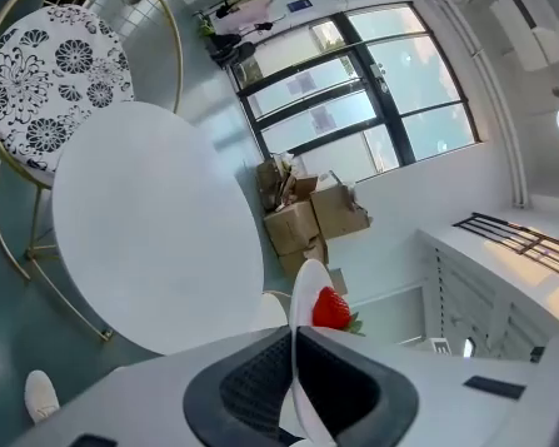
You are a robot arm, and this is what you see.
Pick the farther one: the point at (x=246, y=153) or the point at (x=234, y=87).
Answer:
the point at (x=234, y=87)
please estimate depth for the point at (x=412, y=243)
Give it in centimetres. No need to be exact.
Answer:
308 cm
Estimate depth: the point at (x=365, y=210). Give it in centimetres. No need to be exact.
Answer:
269 cm
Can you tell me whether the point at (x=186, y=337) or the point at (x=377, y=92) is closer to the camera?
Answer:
the point at (x=186, y=337)
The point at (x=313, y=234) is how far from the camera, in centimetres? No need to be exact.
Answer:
275 cm
